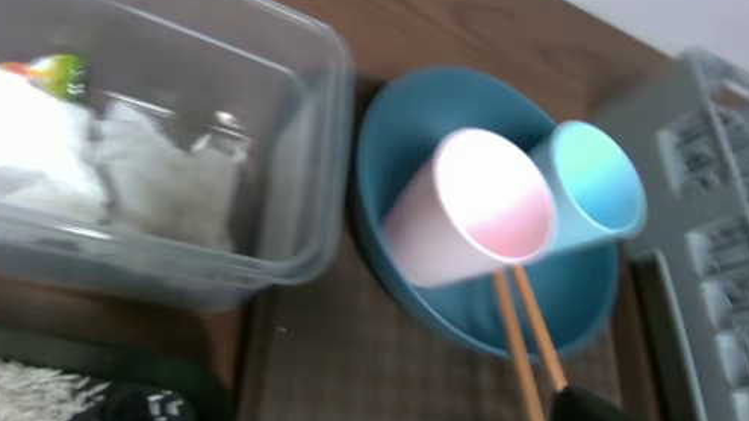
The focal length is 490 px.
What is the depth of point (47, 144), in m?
0.218
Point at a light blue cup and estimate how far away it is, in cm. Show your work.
Location: (581, 161)
Endpoints: (577, 121), (600, 241)
Size in the image = sqrt((600 - 577)^2 + (241 - 121)^2) = 122 px
Actual size ≈ 7.8 cm
Distance from the camera = focal length * actual size / size in the image = 490 * 7.8 / 122 = 31.3 cm
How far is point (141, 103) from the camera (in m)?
0.279
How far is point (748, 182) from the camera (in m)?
0.526
